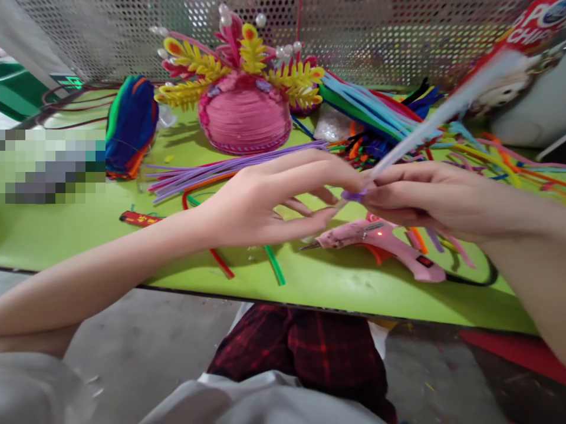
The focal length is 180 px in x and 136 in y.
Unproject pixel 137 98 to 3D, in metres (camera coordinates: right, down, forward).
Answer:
(-0.273, -0.282, 0.334)

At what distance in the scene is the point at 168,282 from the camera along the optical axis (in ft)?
0.665

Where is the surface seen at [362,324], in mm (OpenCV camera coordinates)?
(137, 260, 326)

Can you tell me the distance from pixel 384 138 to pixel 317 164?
266 millimetres

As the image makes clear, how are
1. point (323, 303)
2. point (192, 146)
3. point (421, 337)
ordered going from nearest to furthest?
point (323, 303) → point (192, 146) → point (421, 337)

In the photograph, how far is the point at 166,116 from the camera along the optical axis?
0.393m

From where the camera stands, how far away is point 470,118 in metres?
0.368

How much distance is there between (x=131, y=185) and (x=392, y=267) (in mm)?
413

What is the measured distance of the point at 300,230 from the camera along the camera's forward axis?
0.132m

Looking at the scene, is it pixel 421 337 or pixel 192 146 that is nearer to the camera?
pixel 192 146

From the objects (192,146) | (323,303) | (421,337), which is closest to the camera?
(323,303)

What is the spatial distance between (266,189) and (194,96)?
13.47 inches

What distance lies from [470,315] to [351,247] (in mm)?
136

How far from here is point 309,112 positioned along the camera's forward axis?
405mm

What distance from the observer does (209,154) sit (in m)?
0.339

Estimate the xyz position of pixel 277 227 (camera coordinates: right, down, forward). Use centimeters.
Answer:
(-0.4, 1.4, 12.8)

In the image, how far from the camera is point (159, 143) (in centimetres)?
35.6

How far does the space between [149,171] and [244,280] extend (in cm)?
29.4

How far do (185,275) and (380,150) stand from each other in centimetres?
34.6

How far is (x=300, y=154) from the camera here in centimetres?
12.4

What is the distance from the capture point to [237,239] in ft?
0.432
